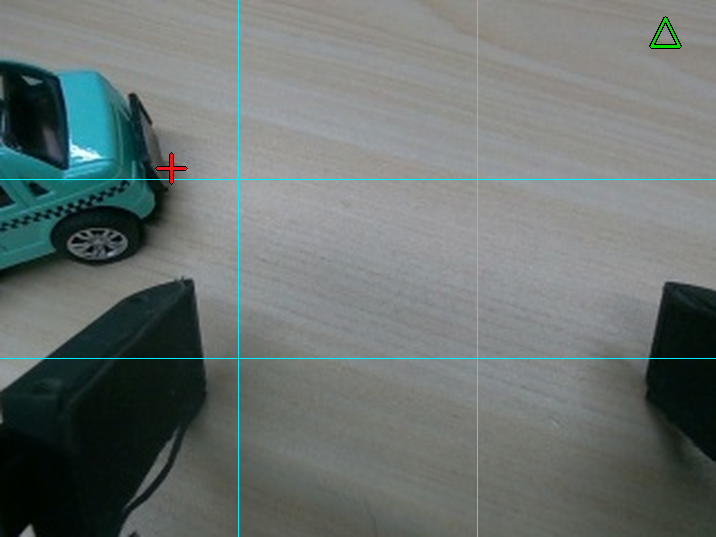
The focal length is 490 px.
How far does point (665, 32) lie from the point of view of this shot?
0.149 m
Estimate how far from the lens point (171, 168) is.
0.129 m
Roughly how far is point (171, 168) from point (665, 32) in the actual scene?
0.155 m
